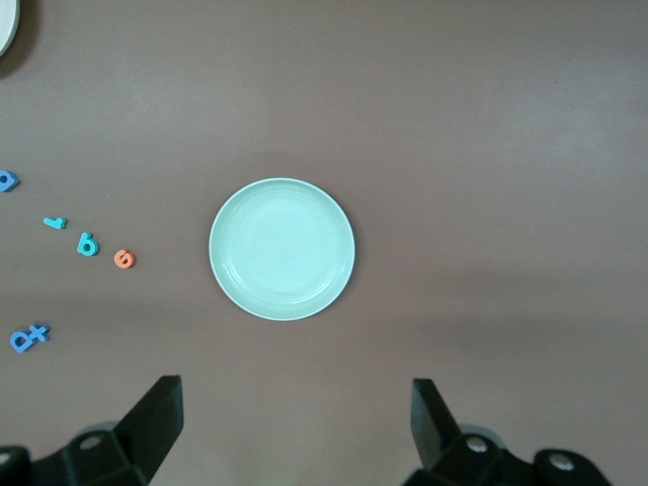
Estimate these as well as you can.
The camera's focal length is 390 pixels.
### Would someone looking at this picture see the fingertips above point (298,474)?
Yes.

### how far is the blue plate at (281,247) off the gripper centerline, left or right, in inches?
1.9 inches left, more or less.

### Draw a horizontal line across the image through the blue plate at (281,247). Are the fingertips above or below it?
The fingertips appear below the blue plate at (281,247) in the image.

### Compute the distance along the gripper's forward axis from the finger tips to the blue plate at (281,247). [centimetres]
Approx. 39.2 centimetres.

